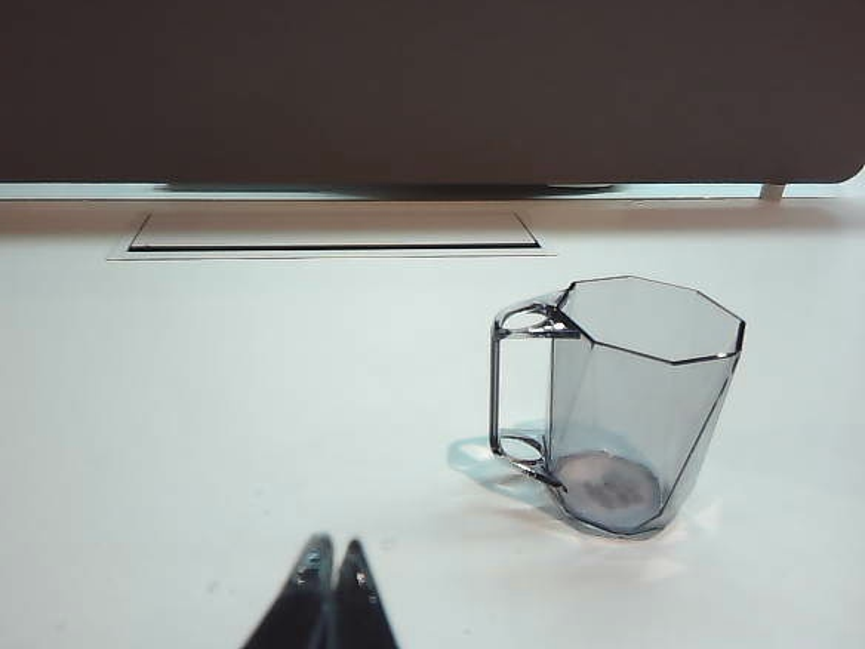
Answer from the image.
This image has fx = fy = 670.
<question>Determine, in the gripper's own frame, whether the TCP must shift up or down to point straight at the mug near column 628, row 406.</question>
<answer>It's down.</answer>
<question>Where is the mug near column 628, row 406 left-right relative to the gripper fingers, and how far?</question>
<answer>4.0 inches to the right.</answer>
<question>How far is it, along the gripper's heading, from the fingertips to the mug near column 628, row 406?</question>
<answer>Around 6.2 inches forward.</answer>
